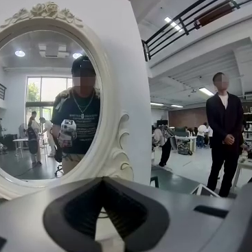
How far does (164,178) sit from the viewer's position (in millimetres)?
2566

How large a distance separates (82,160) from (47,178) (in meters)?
0.137

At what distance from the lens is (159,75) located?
2.613 m

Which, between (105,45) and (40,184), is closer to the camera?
(40,184)

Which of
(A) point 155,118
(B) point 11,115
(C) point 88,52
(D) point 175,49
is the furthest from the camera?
(A) point 155,118

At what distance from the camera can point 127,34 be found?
0.418 metres

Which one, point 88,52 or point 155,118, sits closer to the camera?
point 88,52

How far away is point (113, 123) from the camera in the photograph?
323 mm

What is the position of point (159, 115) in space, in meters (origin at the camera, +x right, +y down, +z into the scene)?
(1.588, -0.480, 4.955)

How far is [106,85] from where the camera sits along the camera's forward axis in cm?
31.2

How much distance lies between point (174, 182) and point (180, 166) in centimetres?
111.8

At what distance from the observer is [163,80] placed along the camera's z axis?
3.088 metres

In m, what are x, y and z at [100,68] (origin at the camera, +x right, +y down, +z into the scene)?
(-0.075, -0.188, 0.303)

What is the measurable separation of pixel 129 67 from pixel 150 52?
3.160m

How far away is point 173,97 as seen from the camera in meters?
4.806

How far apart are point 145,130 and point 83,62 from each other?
0.359m

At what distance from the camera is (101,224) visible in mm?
244
